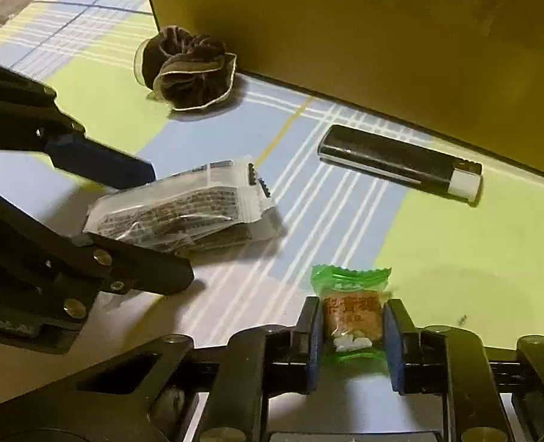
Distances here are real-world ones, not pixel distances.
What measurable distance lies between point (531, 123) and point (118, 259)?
186 millimetres

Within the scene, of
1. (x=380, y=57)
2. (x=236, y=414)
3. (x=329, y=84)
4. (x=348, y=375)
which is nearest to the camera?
(x=236, y=414)

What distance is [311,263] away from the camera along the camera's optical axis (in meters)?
0.19

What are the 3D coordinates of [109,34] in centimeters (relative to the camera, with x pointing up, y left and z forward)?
(15.8, 14.8, 34.8)

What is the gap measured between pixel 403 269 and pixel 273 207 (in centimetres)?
6.8

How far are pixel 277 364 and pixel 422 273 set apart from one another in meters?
0.10

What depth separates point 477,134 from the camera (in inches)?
8.10

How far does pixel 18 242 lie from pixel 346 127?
168 millimetres

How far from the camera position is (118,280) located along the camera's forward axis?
0.15 m

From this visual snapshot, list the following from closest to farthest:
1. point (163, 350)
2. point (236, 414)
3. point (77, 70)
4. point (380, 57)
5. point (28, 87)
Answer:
point (236, 414) < point (163, 350) < point (28, 87) < point (380, 57) < point (77, 70)

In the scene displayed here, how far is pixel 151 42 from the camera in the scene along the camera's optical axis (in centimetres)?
25.7

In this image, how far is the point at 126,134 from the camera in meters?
0.26

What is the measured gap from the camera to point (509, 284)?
0.553 ft

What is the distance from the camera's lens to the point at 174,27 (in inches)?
10.33

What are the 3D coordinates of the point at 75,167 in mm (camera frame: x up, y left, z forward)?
(23, 90, 187)

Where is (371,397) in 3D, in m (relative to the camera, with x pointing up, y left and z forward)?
(-0.065, -0.034, 0.151)

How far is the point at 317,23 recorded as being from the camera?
213 mm

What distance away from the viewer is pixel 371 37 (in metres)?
0.20

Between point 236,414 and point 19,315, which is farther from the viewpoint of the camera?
point 19,315

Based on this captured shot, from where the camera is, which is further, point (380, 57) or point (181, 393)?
point (380, 57)

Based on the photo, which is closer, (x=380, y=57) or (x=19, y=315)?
(x=19, y=315)

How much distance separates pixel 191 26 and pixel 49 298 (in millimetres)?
217

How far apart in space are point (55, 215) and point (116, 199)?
60 millimetres
